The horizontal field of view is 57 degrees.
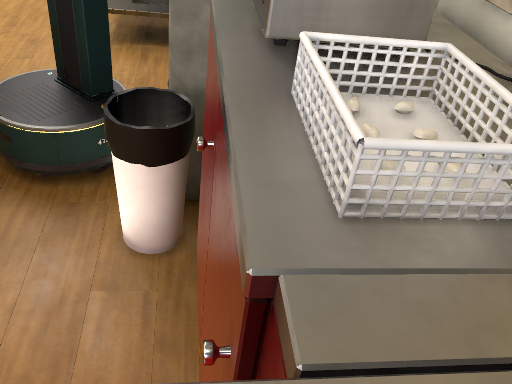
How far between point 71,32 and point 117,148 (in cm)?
70.9

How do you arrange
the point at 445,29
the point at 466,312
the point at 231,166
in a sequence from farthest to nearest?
the point at 445,29 → the point at 231,166 → the point at 466,312

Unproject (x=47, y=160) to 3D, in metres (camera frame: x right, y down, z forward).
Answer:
(-0.774, -0.117, 1.758)

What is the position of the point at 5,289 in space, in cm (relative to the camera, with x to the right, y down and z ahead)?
(-74.3, 28.9, 140.5)

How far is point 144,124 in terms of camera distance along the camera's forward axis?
152.7 centimetres

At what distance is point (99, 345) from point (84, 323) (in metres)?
0.09

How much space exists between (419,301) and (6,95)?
1.88 meters

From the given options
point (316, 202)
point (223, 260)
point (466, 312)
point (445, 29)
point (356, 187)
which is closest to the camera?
point (466, 312)

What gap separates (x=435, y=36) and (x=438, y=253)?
0.66 metres

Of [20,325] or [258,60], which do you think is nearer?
[258,60]

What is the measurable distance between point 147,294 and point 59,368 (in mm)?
320

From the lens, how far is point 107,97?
6.277 ft

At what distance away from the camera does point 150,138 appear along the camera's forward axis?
128.9 centimetres

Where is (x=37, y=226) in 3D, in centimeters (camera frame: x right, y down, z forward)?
(-75.2, 11.9, 163.1)

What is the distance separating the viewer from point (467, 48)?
0.90 meters

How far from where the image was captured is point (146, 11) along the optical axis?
292.4 centimetres

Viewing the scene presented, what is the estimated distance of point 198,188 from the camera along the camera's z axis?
1801 mm

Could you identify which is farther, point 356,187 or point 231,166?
point 231,166

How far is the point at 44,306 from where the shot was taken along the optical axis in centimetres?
137.3

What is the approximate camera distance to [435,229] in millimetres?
443

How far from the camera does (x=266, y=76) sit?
2.239 feet

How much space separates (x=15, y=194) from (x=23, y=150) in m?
0.17

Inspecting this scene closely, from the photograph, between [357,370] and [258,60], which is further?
[258,60]
